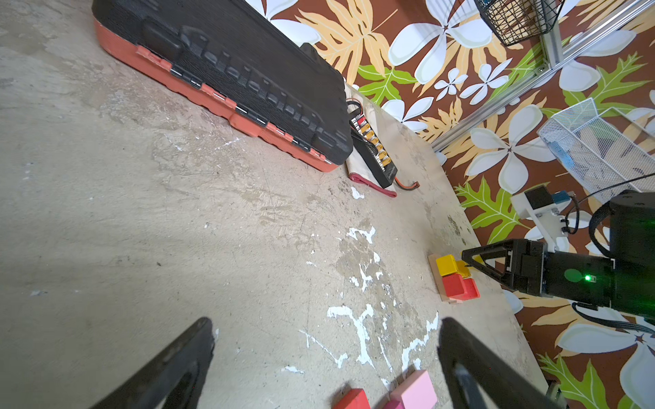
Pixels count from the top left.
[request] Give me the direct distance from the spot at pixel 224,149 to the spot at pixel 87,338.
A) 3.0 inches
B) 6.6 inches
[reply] B
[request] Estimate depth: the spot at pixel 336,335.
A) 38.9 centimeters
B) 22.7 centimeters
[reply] B
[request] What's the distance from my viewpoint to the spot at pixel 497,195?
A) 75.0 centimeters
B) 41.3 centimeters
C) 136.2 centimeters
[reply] A
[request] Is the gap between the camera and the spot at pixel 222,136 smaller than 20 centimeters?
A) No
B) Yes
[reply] A
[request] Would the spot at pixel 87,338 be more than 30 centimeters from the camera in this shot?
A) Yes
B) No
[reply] B
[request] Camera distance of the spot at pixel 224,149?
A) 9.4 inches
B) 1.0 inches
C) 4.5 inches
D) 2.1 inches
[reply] A
